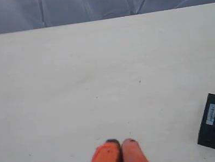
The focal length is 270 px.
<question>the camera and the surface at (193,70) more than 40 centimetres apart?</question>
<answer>Yes</answer>
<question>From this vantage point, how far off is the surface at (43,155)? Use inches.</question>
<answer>16.0 inches</answer>
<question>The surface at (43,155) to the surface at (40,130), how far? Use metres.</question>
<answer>0.051 metres</answer>
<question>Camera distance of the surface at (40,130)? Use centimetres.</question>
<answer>44.3 centimetres</answer>
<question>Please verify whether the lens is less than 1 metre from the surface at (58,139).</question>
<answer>Yes</answer>
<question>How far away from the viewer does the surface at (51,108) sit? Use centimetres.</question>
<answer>47.5 centimetres</answer>
